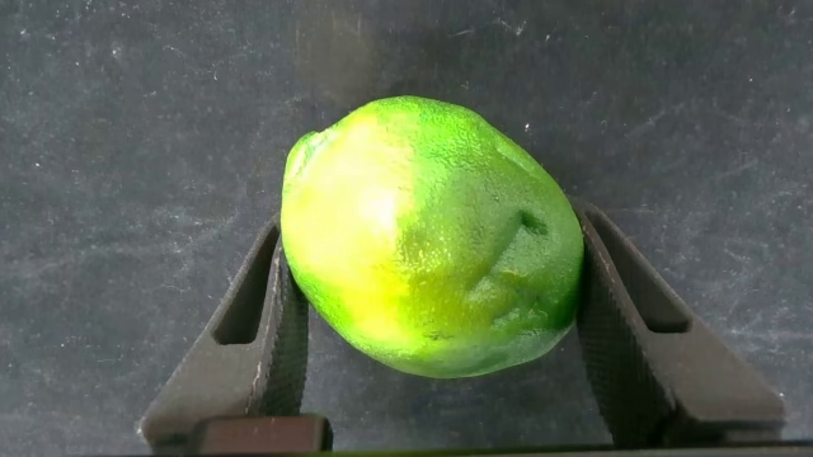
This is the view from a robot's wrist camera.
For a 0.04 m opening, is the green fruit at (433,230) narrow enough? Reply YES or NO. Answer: NO
